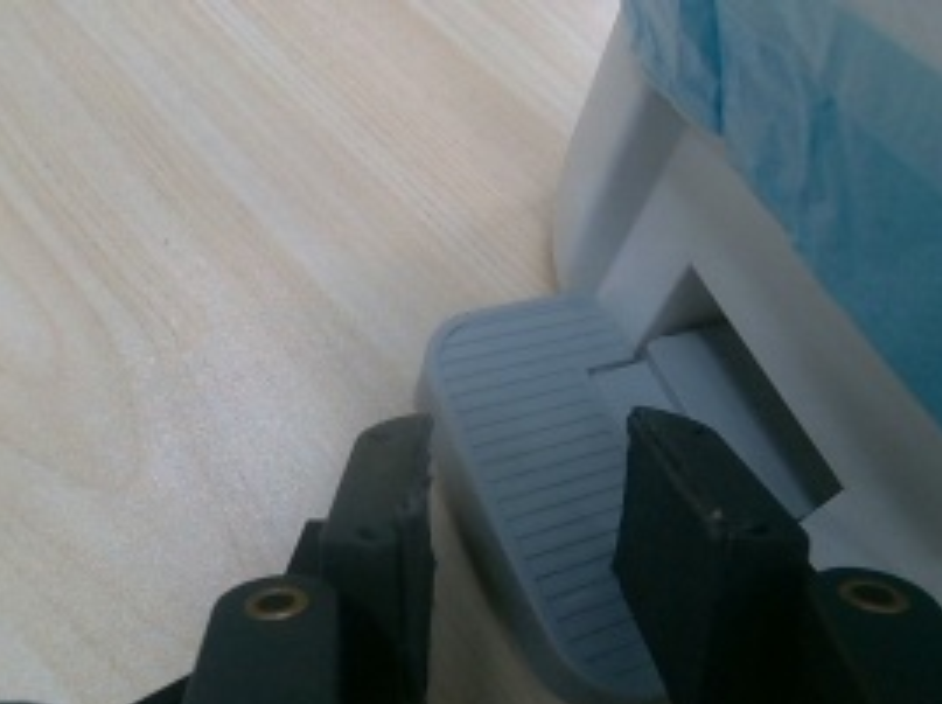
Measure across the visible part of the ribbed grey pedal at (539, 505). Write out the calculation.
Real span ≈ 6.3 cm
Endpoints: (523, 306), (555, 690)
Span in pixels = √((555 - 523)² + (690 - 306)²) = 385 px
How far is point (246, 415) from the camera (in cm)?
12.4
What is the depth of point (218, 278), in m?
0.137
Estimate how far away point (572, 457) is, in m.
0.107
